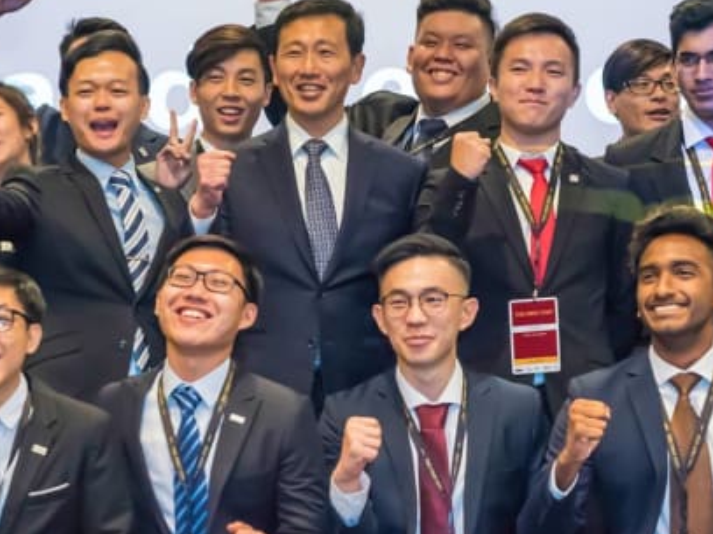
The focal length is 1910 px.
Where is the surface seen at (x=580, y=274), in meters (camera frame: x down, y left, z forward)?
(0.02, -0.55, 4.66)

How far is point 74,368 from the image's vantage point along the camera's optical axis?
4.71 meters

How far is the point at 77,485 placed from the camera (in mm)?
4205

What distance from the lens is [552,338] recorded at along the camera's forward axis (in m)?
4.57

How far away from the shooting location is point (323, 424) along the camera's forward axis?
4424 mm

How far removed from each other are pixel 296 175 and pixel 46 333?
0.73 m

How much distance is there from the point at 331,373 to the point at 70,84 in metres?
1.03

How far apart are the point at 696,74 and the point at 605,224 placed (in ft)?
1.66

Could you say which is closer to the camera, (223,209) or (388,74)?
(223,209)

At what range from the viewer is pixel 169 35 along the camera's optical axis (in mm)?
6589

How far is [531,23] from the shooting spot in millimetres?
4845

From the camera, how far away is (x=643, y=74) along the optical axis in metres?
5.73

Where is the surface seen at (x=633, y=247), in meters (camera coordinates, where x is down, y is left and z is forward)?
(-0.05, -0.65, 4.48)

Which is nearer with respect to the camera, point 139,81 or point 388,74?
point 139,81

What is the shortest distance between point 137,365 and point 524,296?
97cm

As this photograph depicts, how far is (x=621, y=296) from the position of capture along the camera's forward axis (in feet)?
15.6

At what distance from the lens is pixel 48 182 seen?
484cm

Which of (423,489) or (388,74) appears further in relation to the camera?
(388,74)

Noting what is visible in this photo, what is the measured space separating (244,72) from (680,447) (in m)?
1.70

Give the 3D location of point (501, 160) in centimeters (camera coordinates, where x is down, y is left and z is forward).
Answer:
(-27, -37, 480)

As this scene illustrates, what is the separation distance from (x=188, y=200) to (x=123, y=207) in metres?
0.16
